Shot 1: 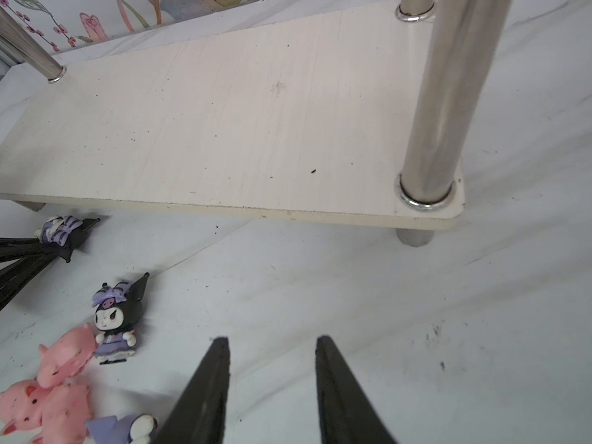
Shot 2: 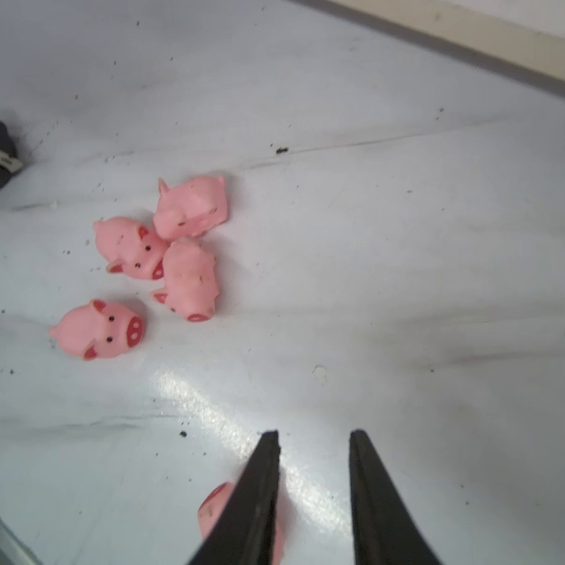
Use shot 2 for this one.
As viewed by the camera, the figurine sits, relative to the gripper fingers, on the left.
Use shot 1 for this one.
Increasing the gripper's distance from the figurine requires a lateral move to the right.
